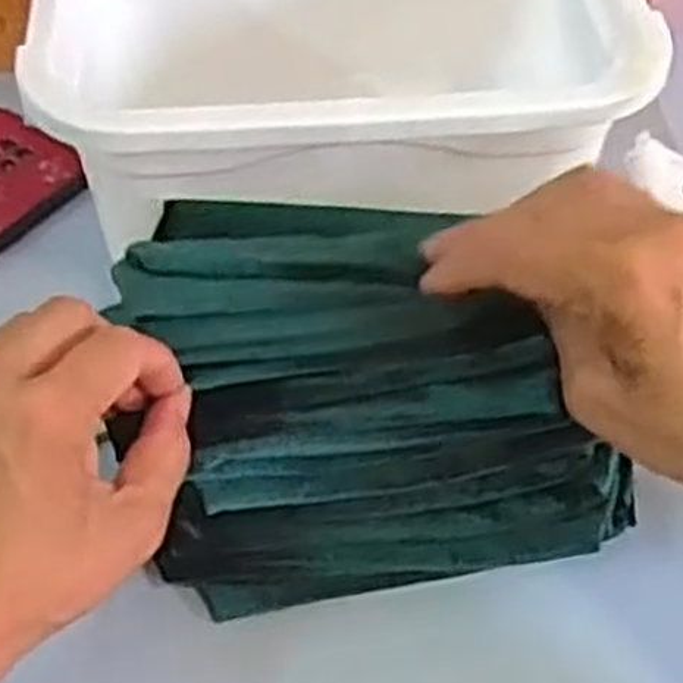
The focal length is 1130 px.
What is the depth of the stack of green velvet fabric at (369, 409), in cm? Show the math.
Opposite edges: (171, 512), (636, 512)
True size ≈ 17.5 cm
Size in pixels = 636 − 171 = 465 px
Distance = focal length × true size ÷ size in pixels = 1130 × 17.5 ÷ 465 = 42.5 cm
